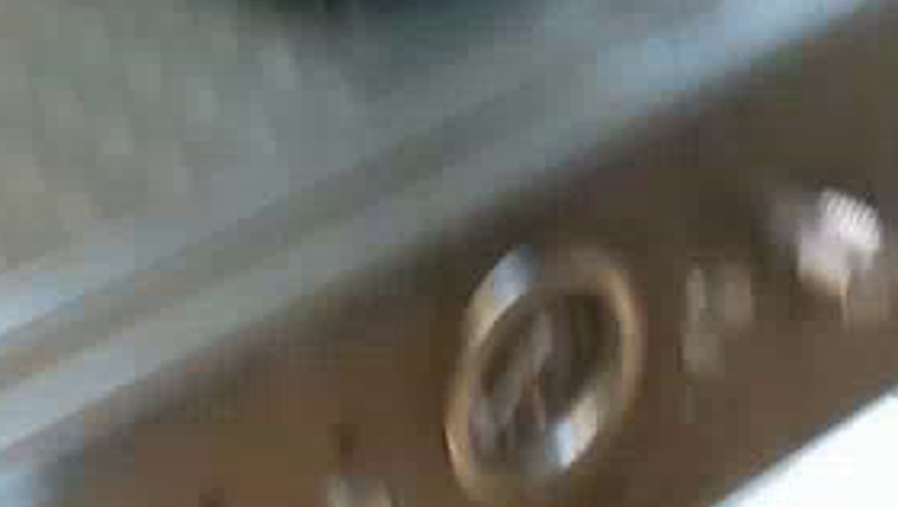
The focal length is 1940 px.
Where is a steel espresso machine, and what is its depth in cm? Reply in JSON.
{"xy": [136, 271], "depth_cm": 29.5}
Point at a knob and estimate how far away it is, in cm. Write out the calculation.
Pixel: (835, 239)
Edges: (805, 286), (878, 213)
Apparent span = sqrt((878 - 805)^2 + (286 - 213)^2) = 103 px
True span: about 2.0 cm
Depth = focal length * true span / apparent span = 1940 * 2.0 / 103 = 37.7 cm
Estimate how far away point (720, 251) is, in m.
0.352
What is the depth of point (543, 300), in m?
0.328
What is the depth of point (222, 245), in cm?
30.0
